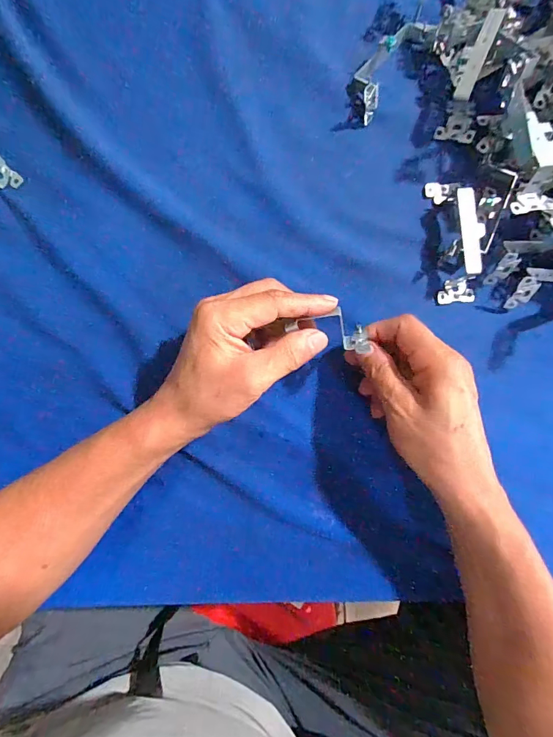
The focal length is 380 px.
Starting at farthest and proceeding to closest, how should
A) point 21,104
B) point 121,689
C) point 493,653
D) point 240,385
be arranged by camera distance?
1. point 121,689
2. point 21,104
3. point 493,653
4. point 240,385

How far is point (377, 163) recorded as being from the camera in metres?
0.339

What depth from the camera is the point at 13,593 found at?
257mm

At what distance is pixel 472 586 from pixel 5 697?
0.436 meters

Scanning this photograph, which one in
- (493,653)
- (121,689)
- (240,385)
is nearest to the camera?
(240,385)

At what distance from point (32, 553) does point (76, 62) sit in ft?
1.290

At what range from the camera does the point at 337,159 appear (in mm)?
337

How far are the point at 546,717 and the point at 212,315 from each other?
0.341m

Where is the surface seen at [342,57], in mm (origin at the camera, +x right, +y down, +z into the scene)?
(58, -272, 336)

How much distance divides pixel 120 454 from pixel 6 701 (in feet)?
1.024

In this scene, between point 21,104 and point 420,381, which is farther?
point 21,104

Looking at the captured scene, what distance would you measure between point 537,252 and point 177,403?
33.1 centimetres

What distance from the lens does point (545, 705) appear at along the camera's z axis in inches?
9.87

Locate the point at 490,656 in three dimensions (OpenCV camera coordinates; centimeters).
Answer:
(15.5, 20.9, 27.7)

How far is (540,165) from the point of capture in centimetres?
28.2

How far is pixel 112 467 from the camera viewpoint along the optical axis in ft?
0.861

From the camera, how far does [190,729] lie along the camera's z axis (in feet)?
0.916

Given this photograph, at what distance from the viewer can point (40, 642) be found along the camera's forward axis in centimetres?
37.9

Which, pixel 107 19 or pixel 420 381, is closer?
pixel 420 381

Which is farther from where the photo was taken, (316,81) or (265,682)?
(265,682)

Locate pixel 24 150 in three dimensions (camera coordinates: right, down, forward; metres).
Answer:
(-0.215, -0.186, 0.326)

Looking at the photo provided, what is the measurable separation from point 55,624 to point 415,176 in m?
0.551

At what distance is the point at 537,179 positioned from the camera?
291mm
